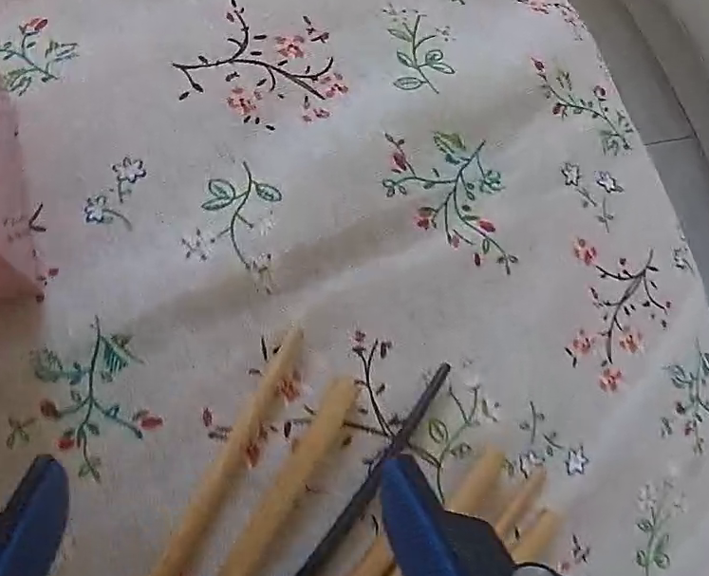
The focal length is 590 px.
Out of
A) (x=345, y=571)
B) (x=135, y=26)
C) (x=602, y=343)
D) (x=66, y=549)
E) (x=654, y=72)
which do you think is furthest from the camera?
(x=654, y=72)

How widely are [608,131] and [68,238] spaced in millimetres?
206

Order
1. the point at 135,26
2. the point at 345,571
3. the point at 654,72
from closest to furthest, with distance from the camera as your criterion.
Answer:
1. the point at 345,571
2. the point at 135,26
3. the point at 654,72

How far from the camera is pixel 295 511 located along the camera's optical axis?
0.153 metres

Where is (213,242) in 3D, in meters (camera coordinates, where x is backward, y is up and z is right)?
(-0.162, 0.013, -0.040)

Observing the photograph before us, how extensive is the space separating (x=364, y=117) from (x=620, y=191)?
0.358 ft

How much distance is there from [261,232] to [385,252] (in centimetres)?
3.8

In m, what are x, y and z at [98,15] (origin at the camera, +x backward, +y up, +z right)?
(-0.171, 0.095, -0.083)

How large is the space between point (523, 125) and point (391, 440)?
124 millimetres

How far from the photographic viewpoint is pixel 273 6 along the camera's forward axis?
0.191 m

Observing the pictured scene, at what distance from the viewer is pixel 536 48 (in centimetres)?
22.1

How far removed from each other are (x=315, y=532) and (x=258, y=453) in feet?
0.092

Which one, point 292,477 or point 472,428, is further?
point 472,428

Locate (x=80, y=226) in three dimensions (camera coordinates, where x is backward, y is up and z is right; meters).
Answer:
(-0.154, 0.019, -0.078)

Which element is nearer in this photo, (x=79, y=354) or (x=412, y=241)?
(x=79, y=354)

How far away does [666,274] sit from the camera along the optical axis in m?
0.214

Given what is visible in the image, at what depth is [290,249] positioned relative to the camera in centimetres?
16.9

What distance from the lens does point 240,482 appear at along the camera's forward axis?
150mm

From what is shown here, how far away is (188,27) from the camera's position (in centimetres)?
17.9

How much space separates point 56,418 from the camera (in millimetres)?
139

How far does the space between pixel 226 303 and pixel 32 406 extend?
0.201ft

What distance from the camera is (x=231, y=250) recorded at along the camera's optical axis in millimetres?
163

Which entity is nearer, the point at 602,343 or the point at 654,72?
the point at 602,343
